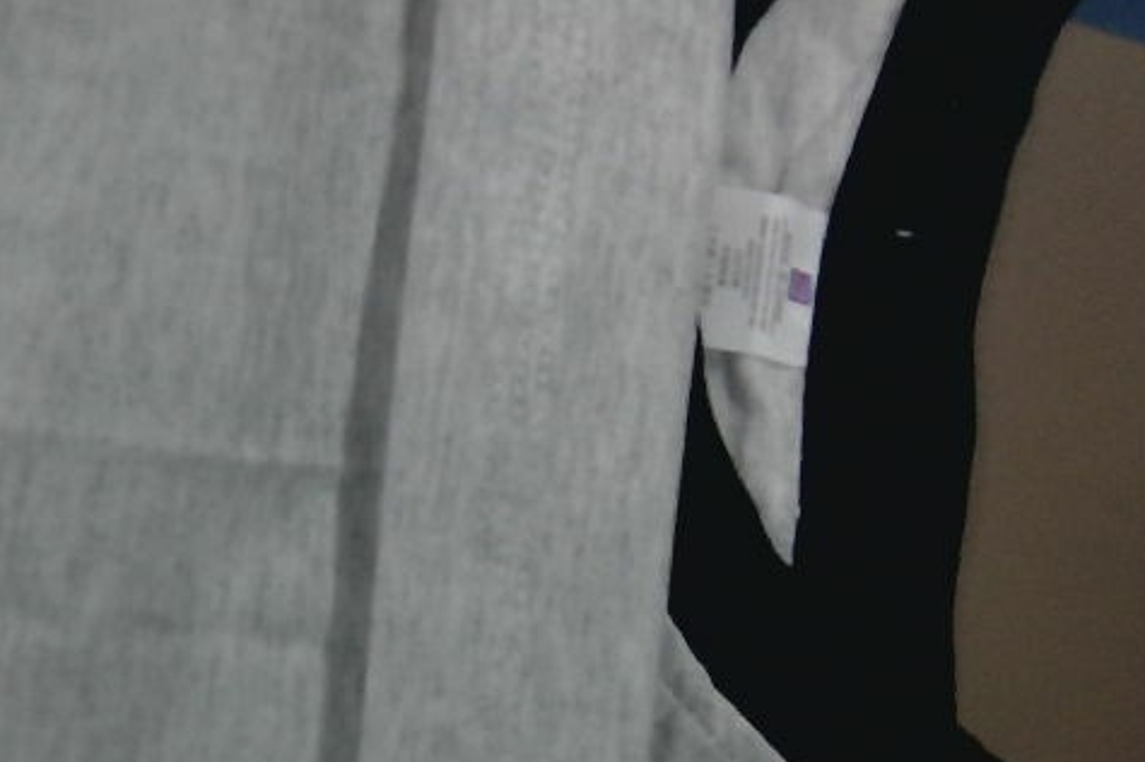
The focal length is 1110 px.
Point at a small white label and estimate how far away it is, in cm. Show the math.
Position in the image: (765, 247)
Endpoints: (749, 354), (773, 194)
Apparent size = √((773 - 749)² + (354 - 194)²) = 162 px
Physical size ≈ 2.5 cm
Distance = focal length · physical size / apparent size = 1110 · 2.5 / 162 = 17.1 cm
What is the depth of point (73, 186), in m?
0.148
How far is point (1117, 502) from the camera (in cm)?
18.7
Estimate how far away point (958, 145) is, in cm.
17.9
